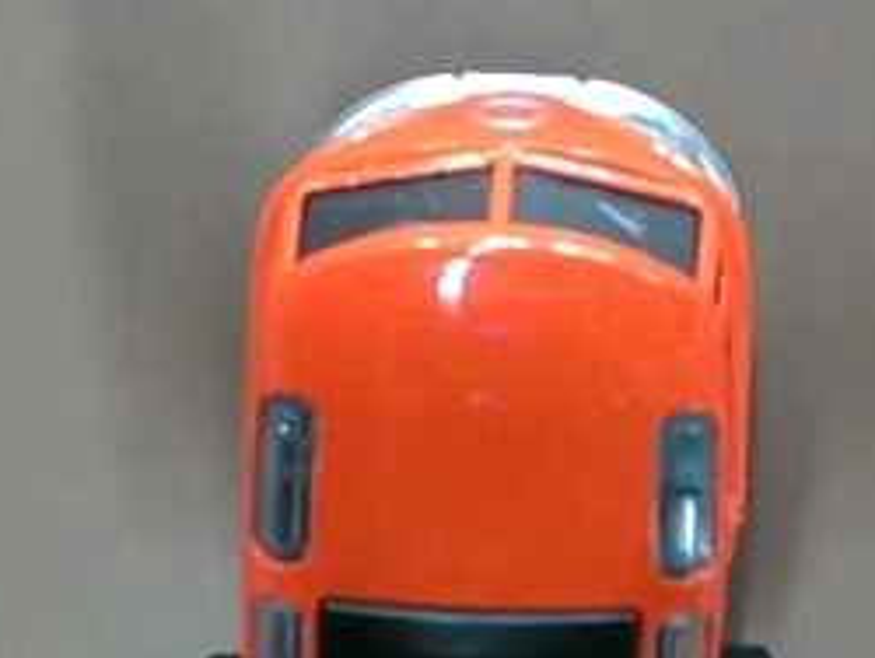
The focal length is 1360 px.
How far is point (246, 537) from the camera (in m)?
0.118
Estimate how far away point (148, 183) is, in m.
0.166
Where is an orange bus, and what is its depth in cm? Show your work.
Position in the image: (498, 365)
Endpoints: (245, 550), (731, 558)
Apparent span = √((731 - 245)² + (558 - 550)²) = 486 px
Actual span ≈ 4.2 cm
Distance from the camera = focal length · actual span / apparent span = 1360 · 4.2 / 486 = 11.8 cm
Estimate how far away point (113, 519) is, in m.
0.170
